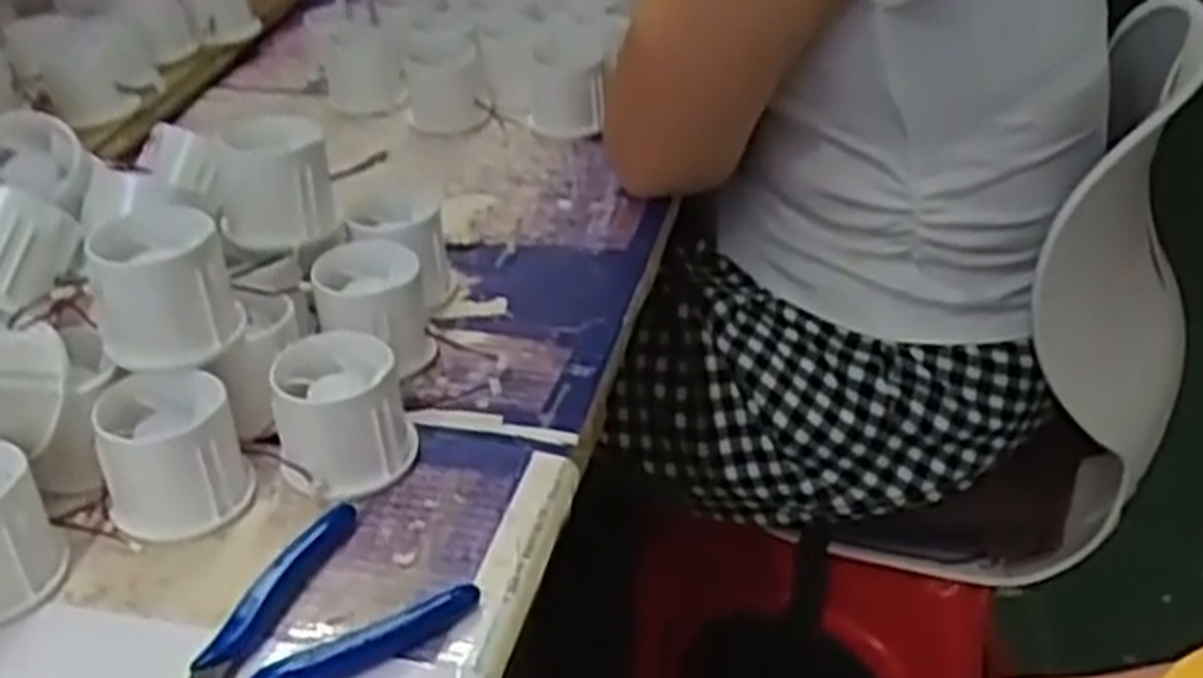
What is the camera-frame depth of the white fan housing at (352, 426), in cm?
50.1
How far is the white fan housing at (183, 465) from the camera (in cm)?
47.7
